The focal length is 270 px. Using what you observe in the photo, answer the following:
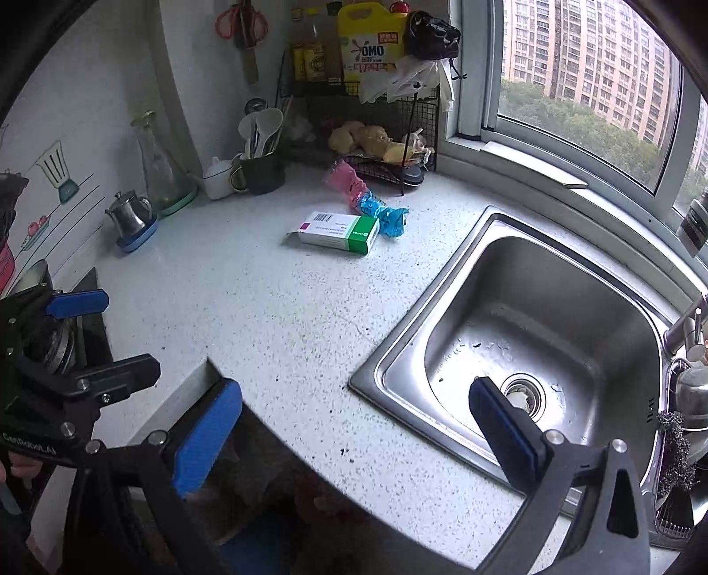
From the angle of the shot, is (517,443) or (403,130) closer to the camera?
(517,443)

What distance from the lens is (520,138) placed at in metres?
0.428

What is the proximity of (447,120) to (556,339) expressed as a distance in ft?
1.690

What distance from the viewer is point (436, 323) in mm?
300

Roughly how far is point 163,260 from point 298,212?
0.269 m

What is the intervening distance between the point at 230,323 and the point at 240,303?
0.032 metres

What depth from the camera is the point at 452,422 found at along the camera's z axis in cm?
23.1

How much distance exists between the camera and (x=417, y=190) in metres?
0.472

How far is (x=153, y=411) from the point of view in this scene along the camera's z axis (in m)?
0.242

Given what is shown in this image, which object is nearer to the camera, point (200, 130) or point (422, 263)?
point (422, 263)

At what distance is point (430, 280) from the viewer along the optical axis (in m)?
0.337

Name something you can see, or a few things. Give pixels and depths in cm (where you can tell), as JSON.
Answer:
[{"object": "crumpled blue wrapper", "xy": [382, 217], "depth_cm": 38.9}, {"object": "steel sink", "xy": [544, 332], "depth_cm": 47.7}, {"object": "wire rack", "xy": [426, 116]}, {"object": "speckled worktop", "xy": [265, 301], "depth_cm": 33.2}, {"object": "pink wrapper", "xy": [345, 181], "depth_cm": 43.3}, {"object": "hob", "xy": [66, 345]}]

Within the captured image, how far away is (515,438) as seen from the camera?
68 mm

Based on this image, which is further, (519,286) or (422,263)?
(519,286)

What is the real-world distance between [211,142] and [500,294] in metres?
0.730

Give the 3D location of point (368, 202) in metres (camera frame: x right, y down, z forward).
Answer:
(0.019, -0.159, 0.412)

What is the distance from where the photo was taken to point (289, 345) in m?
0.292

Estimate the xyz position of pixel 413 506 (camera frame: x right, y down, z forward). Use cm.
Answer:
(5.1, 18.2, 18.5)
